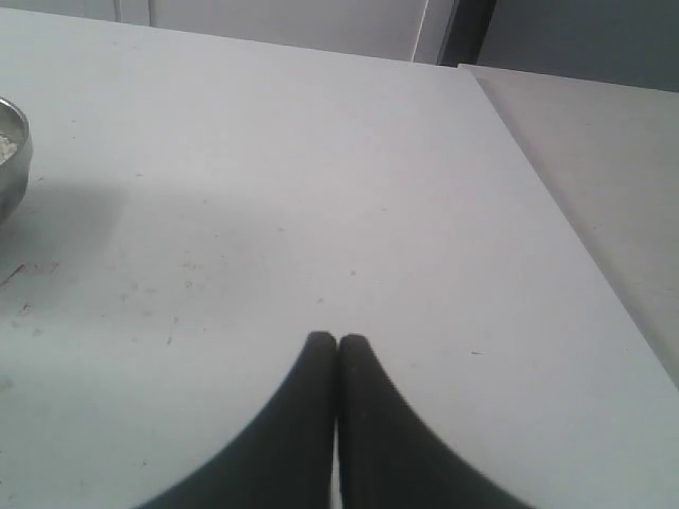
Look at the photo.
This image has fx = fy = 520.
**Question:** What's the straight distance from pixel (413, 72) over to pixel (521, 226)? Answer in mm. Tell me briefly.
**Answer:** Roughly 332mm in a straight line.

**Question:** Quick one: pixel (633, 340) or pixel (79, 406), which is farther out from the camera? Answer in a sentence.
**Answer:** Pixel (633, 340) is the farther one.

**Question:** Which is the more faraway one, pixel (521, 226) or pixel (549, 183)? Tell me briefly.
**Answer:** Pixel (549, 183).

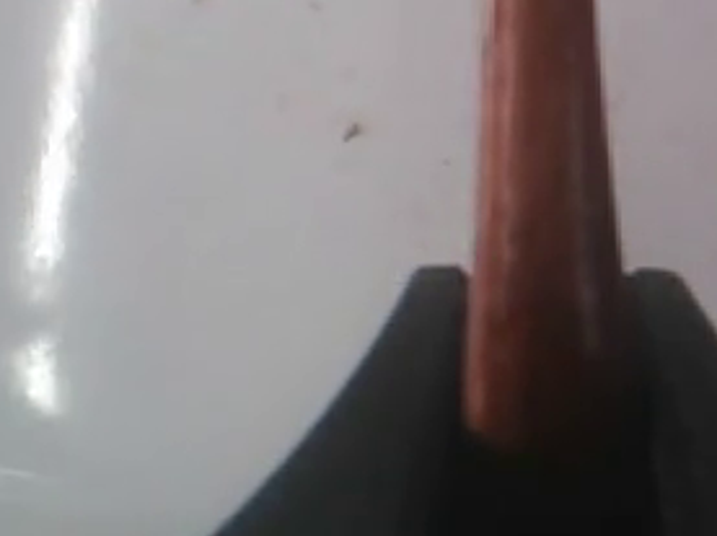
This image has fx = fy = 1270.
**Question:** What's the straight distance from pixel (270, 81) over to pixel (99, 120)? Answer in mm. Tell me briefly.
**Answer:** Roughly 23mm in a straight line.

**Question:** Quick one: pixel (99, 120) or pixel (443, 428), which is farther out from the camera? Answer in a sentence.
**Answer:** Pixel (99, 120) is the farther one.

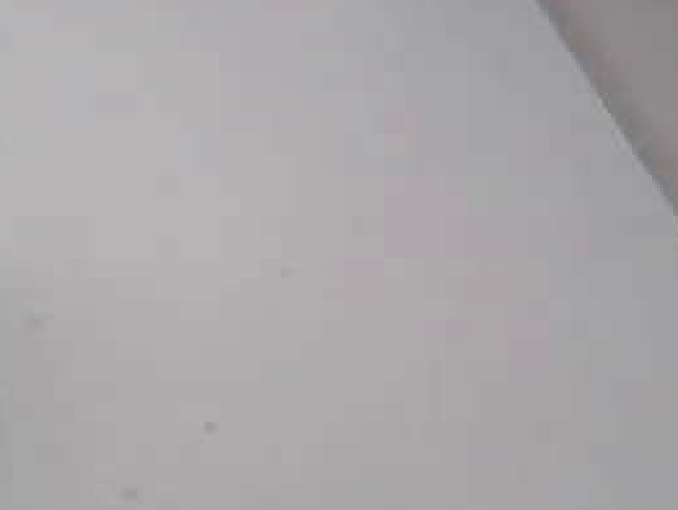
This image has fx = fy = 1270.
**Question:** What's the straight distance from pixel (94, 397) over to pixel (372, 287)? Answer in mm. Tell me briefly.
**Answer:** Roughly 117mm in a straight line.

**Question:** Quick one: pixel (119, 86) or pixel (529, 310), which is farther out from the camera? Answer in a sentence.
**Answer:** Pixel (119, 86) is the farther one.

